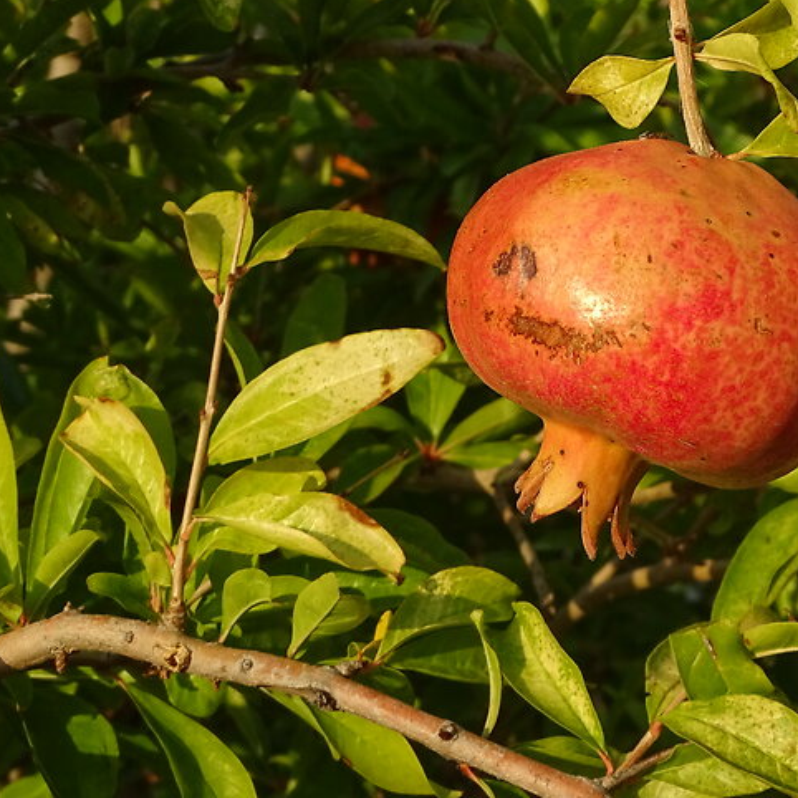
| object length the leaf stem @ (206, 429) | 9.5 centimeters. |
